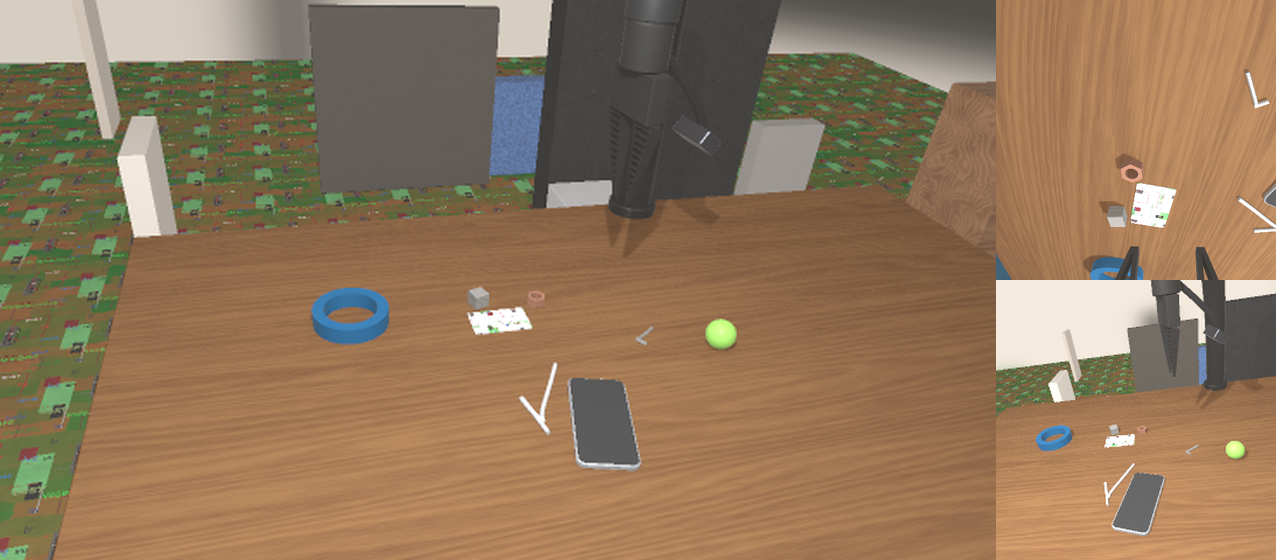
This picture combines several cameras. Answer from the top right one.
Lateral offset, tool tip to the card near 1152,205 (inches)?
Left by 0.9 in

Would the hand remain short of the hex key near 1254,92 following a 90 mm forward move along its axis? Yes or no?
Yes

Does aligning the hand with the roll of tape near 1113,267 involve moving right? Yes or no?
No

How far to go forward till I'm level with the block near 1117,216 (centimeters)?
Roughly 16.1 cm

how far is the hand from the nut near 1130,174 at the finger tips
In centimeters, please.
Roughly 21.1 cm

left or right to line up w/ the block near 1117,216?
Left

